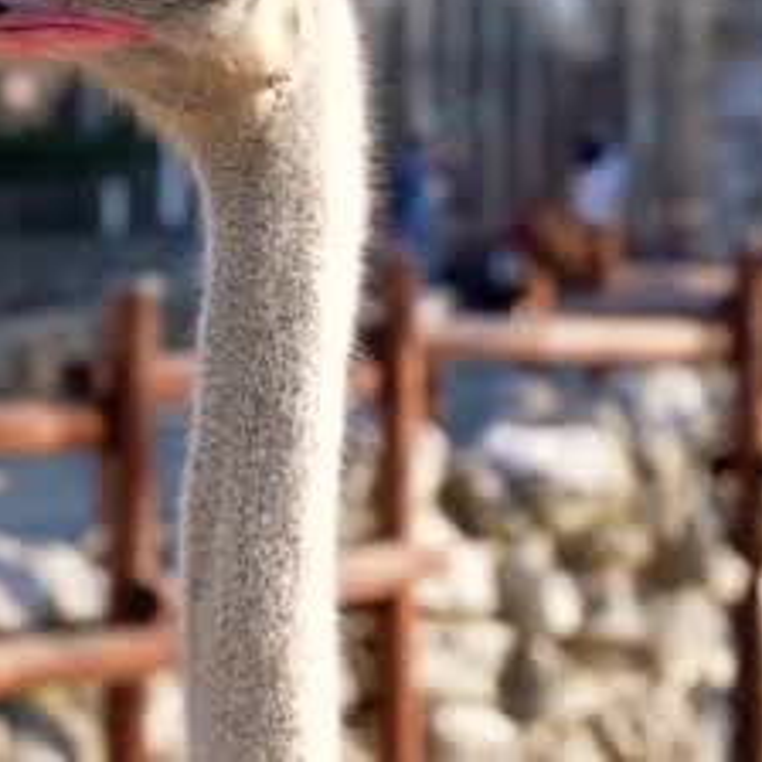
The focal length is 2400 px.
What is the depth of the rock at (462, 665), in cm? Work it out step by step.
Opposite edges: (421, 641), (515, 641)
Physical span ~ 20.1 cm
Apparent span = 515 - 421 = 94 px
Depth = focal length * physical span / apparent span = 2400 * 20.1 / 94 = 513.2 cm
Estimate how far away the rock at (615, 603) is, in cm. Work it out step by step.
Opposite edges: (615, 569), (615, 646)
Physical span ~ 18.3 cm
Apparent span = 646 - 569 = 77 px
Depth = focal length * physical span / apparent span = 2400 * 18.3 / 77 = 570.4 cm
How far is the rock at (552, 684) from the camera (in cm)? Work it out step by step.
Opposite edges: (501, 679), (604, 679)
Physical span ~ 22.7 cm
Apparent span = 604 - 501 = 103 px
Depth = focal length * physical span / apparent span = 2400 * 22.7 / 103 = 528.9 cm
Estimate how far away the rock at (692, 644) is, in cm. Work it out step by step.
Opposite edges: (692, 587), (692, 688)
Physical span ~ 25.1 cm
Apparent span = 688 - 587 = 101 px
Depth = focal length * physical span / apparent span = 2400 * 25.1 / 101 = 596.4 cm
